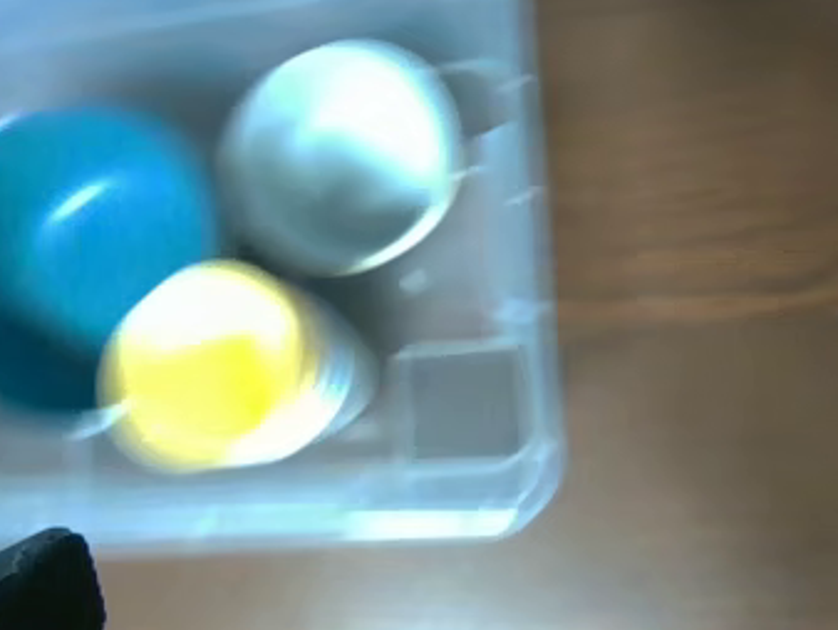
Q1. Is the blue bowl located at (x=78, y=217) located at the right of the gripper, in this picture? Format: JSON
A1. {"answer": false}

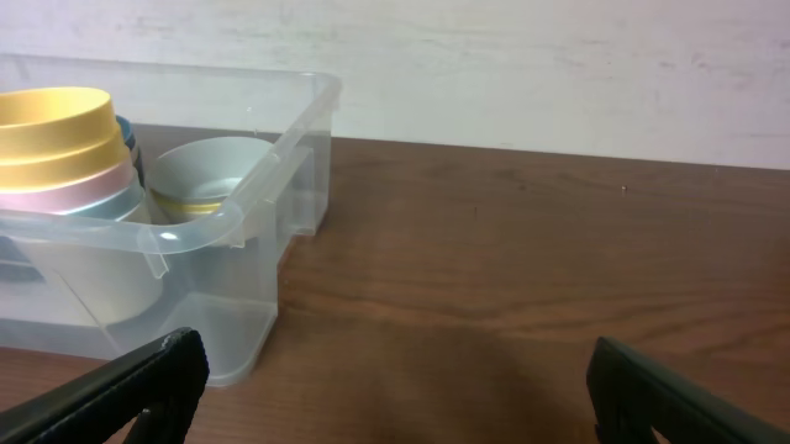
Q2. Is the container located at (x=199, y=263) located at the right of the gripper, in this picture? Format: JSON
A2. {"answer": false}

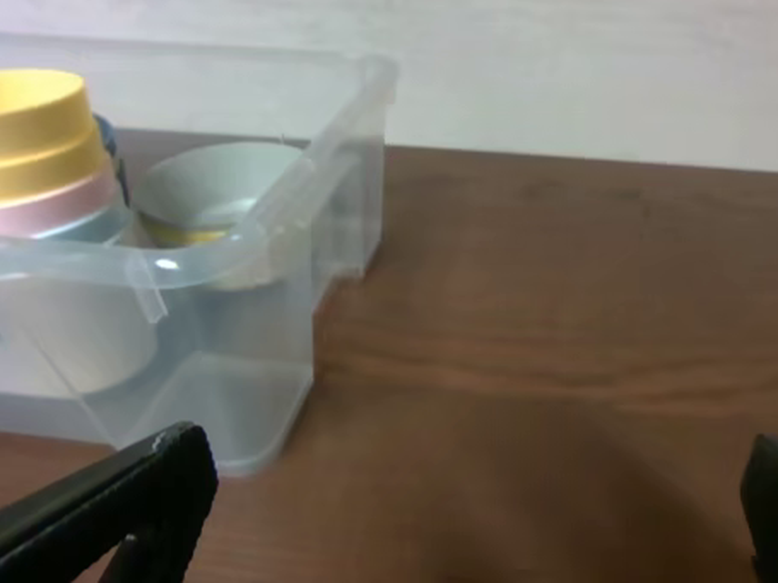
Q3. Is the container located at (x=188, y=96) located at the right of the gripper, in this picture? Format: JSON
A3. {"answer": false}

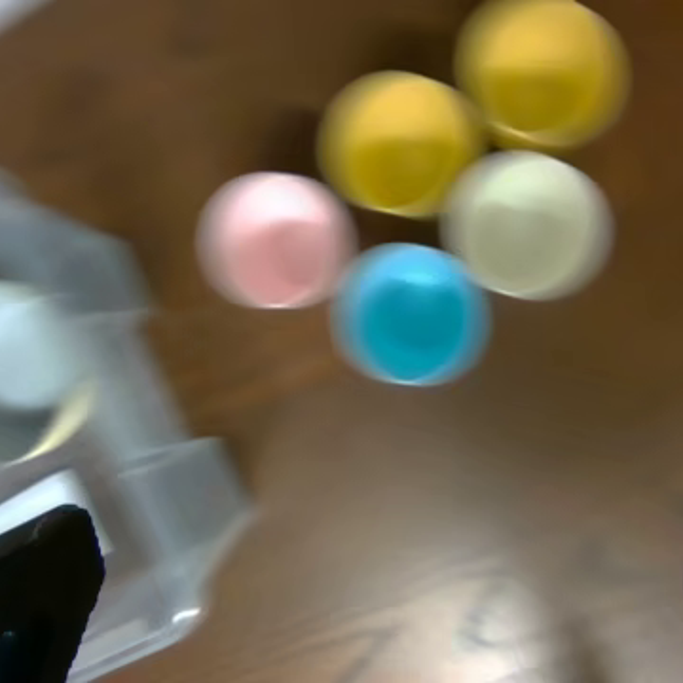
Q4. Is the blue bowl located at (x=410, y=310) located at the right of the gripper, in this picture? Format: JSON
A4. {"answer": true}

